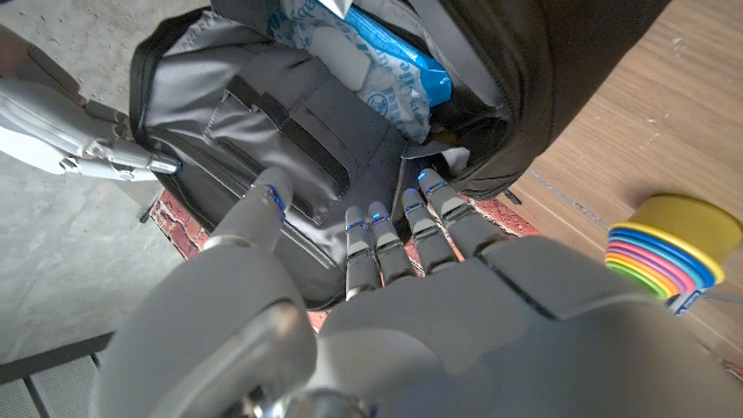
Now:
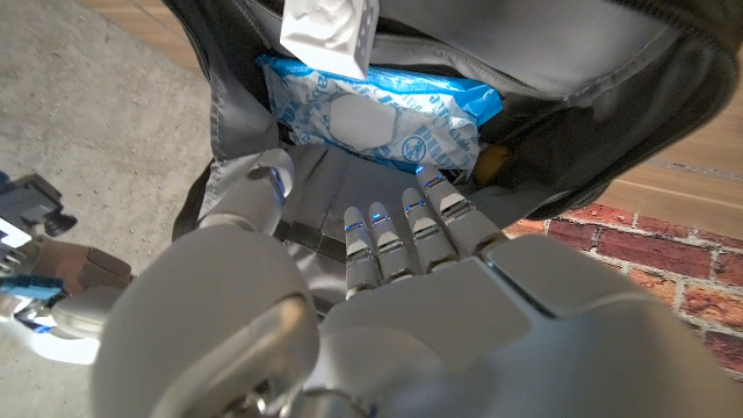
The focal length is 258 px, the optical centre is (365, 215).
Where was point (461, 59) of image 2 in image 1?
[430, 38]
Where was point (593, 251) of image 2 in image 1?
hidden
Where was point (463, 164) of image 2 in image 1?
[415, 136]
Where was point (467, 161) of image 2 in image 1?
[419, 135]
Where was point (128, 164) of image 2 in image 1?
[88, 0]
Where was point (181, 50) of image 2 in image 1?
out of view
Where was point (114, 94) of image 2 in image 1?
out of view
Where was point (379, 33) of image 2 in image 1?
out of view
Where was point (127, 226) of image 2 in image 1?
[76, 72]
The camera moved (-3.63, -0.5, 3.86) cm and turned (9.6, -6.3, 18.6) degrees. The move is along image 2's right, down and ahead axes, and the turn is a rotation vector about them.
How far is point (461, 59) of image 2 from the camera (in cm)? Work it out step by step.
Same point in image 1: (430, 38)
Lens distortion: small, but non-square pixels can throw off triangulation
Depth by eye ≈ 20.6 cm
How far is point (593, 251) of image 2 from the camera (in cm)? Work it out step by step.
Same point in image 1: hidden, so can't triangulate
Depth by eye ≈ 57.6 cm
